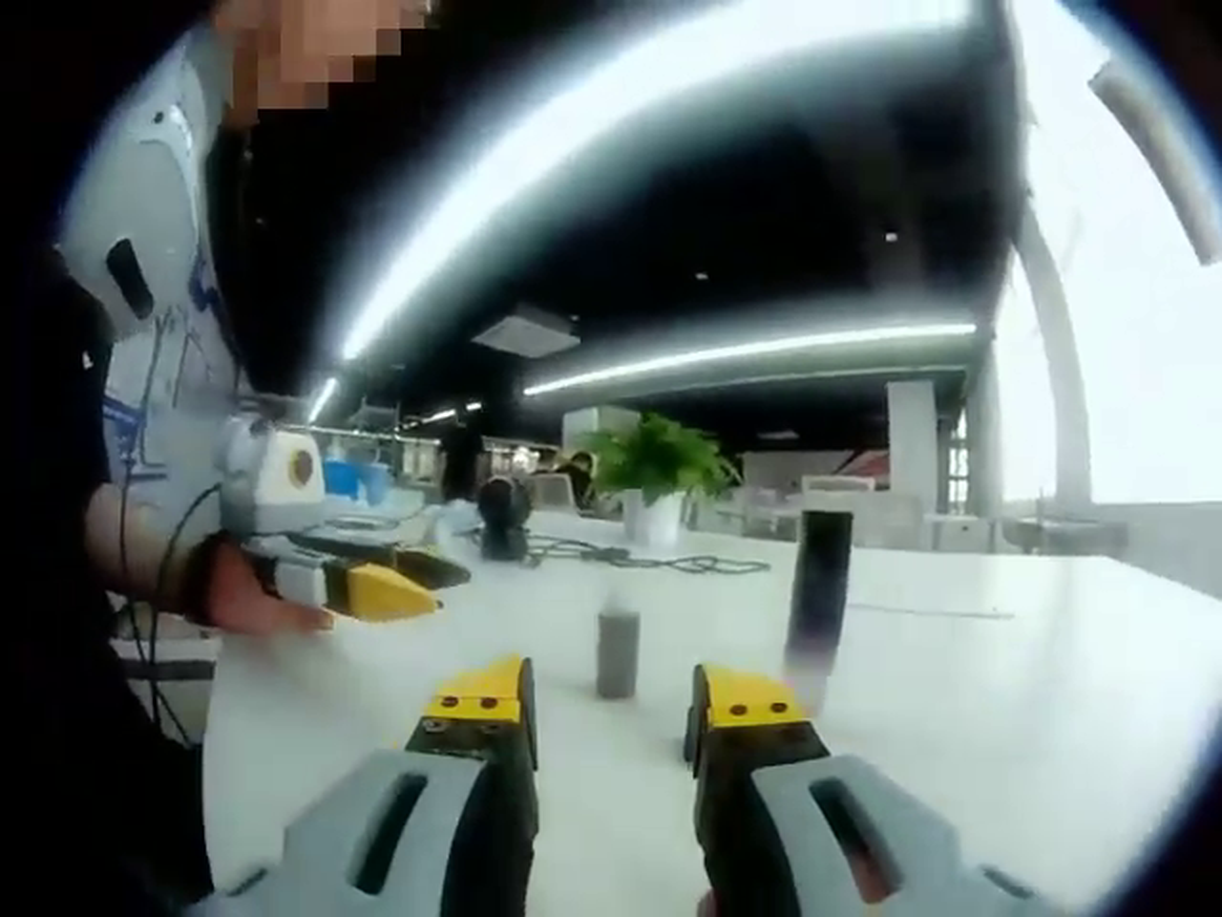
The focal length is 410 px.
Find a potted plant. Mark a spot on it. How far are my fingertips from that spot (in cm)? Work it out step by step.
Where the fingertips would meet: pixel (663, 636), depth: about 12.8 cm
Potted plant: pixel (652, 463), depth: about 91.3 cm
Forward = object depth - fingertip depth = 91.3 - 12.8 = 78.5 cm
Right of the fingertips: about 3.8 cm
Down from the fingertips: about -7.3 cm
Straight-line distance = sqrt(forward^2 + right^2 + down^2) = sqrt(78.5^2 + 3.8^2 + (-7.3)^2) = 78.9 cm
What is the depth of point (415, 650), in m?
0.244
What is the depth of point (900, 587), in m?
0.498
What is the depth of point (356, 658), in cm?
20.5
